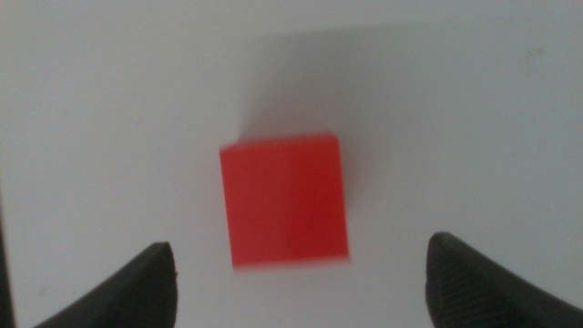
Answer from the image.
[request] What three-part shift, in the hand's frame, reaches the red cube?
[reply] 0.7 centimeters to the left, 0.9 centimeters up, 5.3 centimeters forward
